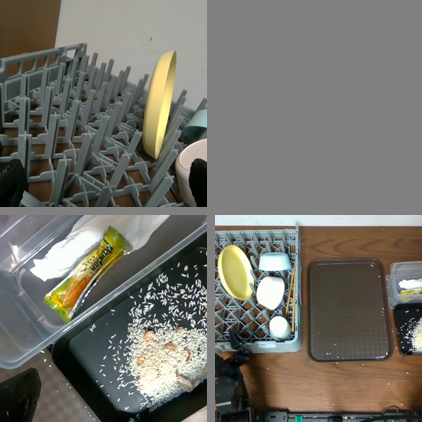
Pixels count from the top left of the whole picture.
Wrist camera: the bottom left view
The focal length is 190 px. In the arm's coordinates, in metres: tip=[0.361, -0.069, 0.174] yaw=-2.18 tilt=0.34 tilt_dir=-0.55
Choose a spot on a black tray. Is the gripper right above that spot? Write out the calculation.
Black tray: pixel (91, 365)
Spot straight below the gripper: (132, 330)
Gap right in the image ≈ -0.063 m
Gap up in the image ≈ -0.054 m
Image right, in the arm's axes = (cos(yaw), sin(yaw)) = (cos(-2.18), sin(-2.18)) = (-0.572, -0.820)
Image up, in the arm's axes = (-sin(yaw), cos(yaw)) = (0.820, -0.572)
Move = gap right × image right + gap up × image up = -0.063 × (-0.572, -0.820) + (-0.054) × (0.820, -0.572) = (-0.008, 0.083) m
Target = tip + move = (0.361, -0.069) + (-0.008, 0.083) = (0.353, 0.014) m
Length of the move = √((-0.008)² + 0.083²) = 0.083 m
Lined up (within 0.02 m)? 0.083 ≥ 0.02, so no
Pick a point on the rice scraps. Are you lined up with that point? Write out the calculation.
Rice scraps: pixel (183, 347)
Spot straight below the gripper: (132, 330)
Gap right in the image ≈ 0.074 m
Gap up in the image ≈ -0.024 m
Image right, in the arm's axes = (cos(yaw), sin(yaw)) = (cos(-2.18), sin(-2.18)) = (-0.572, -0.820)
Image up, in the arm's axes = (-sin(yaw), cos(yaw)) = (0.820, -0.572)
Move = gap right × image right + gap up × image up = 0.074 × (-0.572, -0.820) + (-0.024) × (0.820, -0.572) = (-0.062, -0.047) m
Target = tip + move = (0.361, -0.069) + (-0.062, -0.047) = (0.299, -0.116) m
Length of the move = √((-0.062)² + (-0.047)²) = 0.078 m
Lined up (within 0.02 m)? 0.078 ≥ 0.02, so no
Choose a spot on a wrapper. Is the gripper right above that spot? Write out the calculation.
Wrapper: pixel (85, 272)
Spot straight below the gripper: (132, 330)
Gap right in the image ≈ -0.062 m
Gap up in the image ≈ 0.080 m
Image right, in the arm's axes = (cos(yaw), sin(yaw)) = (cos(-2.18), sin(-2.18)) = (-0.572, -0.820)
Image up, in the arm's axes = (-sin(yaw), cos(yaw)) = (0.820, -0.572)
Move = gap right × image right + gap up × image up = -0.062 × (-0.572, -0.820) + 0.080 × (0.820, -0.572) = (0.101, 0.005) m
Target = tip + move = (0.361, -0.069) + (0.101, 0.005) = (0.462, -0.064) m
Length of the move = √(0.101² + 0.005²) = 0.101 m
Lined up (within 0.02 m)? 0.101 ≥ 0.02, so no
